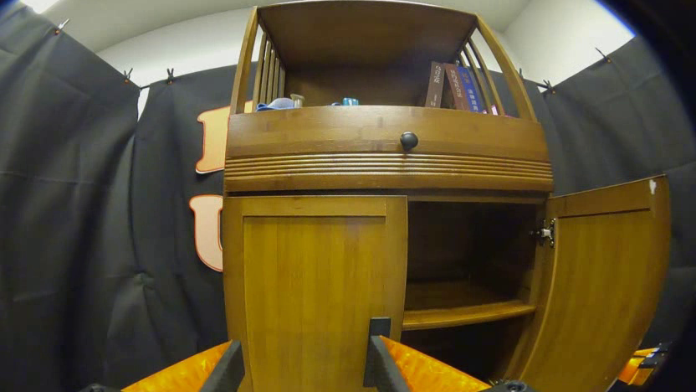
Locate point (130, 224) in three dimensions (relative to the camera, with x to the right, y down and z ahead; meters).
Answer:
(-0.856, 0.108, 0.797)

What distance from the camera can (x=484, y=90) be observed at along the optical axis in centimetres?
60.5

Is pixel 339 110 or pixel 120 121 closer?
pixel 339 110

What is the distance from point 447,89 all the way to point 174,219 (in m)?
1.093

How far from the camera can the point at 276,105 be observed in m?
0.535

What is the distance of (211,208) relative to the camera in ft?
2.919

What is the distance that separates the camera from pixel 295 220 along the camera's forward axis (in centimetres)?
39.1

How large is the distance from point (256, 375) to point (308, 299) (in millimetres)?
204

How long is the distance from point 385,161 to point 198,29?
4.961ft

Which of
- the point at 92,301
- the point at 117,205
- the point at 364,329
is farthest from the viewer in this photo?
the point at 117,205

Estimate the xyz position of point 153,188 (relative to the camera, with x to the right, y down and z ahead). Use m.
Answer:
(-0.794, -0.059, 0.895)

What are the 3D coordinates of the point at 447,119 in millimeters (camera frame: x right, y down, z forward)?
(170, -146, 412)

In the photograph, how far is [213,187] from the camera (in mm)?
915

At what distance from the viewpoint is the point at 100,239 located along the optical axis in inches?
25.76

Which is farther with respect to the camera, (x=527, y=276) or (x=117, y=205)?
(x=117, y=205)

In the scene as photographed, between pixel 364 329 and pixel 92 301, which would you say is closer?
pixel 364 329

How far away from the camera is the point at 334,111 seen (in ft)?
1.364

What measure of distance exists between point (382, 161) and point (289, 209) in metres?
0.163

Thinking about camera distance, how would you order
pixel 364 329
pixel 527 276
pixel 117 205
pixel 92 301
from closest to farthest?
pixel 364 329, pixel 527 276, pixel 92 301, pixel 117 205

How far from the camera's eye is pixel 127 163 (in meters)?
0.836

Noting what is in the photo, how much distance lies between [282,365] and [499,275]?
1.713ft

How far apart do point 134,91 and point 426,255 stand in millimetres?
1459

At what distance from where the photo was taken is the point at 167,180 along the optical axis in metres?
0.926
